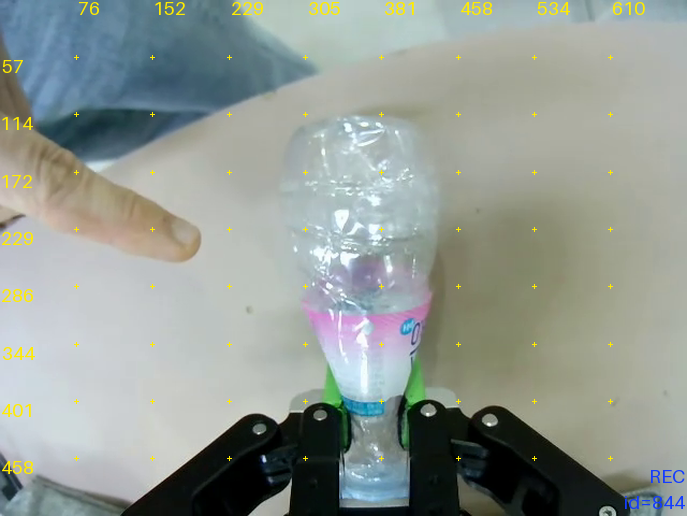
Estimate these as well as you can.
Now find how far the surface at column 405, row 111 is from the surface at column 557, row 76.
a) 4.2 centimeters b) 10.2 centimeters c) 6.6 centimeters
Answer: c)
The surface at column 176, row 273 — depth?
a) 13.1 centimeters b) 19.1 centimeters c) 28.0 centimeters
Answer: b)
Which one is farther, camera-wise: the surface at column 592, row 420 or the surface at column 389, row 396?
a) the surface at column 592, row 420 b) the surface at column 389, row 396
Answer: a)
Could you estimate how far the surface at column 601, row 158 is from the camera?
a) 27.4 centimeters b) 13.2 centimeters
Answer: b)
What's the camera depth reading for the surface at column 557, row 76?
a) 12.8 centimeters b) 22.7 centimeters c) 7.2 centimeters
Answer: a)
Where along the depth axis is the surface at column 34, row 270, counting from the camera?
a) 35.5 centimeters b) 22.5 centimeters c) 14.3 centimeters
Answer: b)
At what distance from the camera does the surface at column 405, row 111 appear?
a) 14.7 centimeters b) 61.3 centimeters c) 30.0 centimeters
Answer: a)
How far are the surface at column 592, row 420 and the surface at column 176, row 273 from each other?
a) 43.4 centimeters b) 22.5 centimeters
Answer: b)
